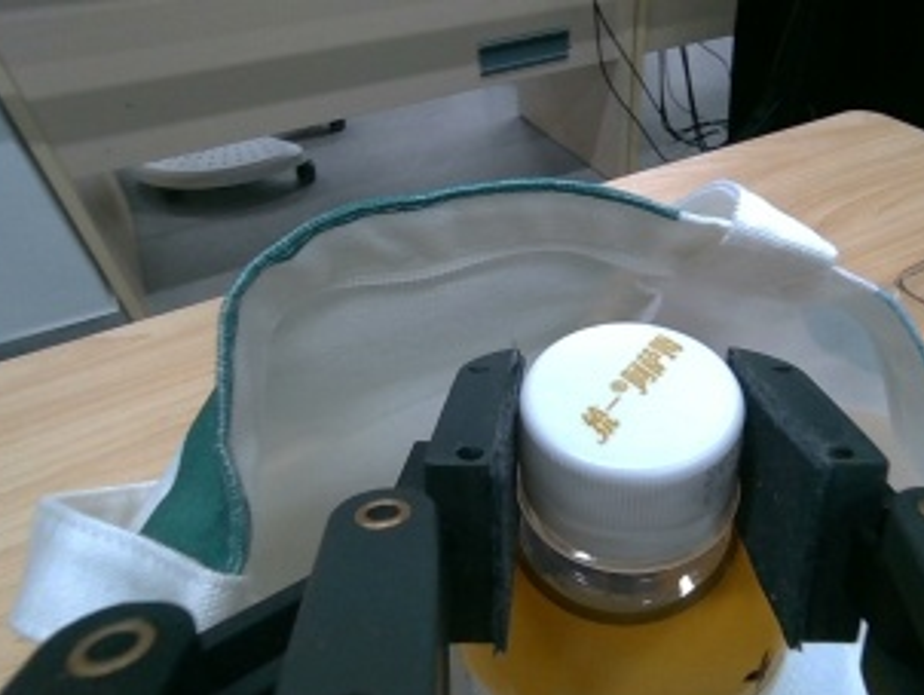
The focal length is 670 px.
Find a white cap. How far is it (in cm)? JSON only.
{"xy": [631, 396], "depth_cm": 8.2}
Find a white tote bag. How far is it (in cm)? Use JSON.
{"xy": [411, 283], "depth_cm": 14.4}
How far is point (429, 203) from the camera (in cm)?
12.9
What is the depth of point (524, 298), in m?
0.158
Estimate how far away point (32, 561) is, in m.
0.118
